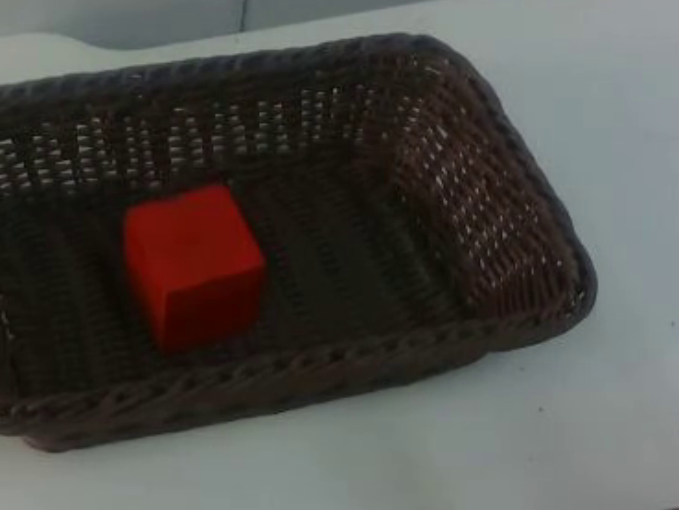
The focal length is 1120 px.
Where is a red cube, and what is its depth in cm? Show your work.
Position in the image: (194, 255)
Endpoints: (174, 197), (218, 338)
Size in the image = √((218 - 174)² + (338 - 197)²) = 148 px
True size ≈ 6.8 cm
Depth = focal length · true size / size in the image = 1120 · 6.8 / 148 = 51.5 cm
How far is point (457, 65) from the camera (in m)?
0.575
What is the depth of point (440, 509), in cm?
50.5
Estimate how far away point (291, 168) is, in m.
0.599
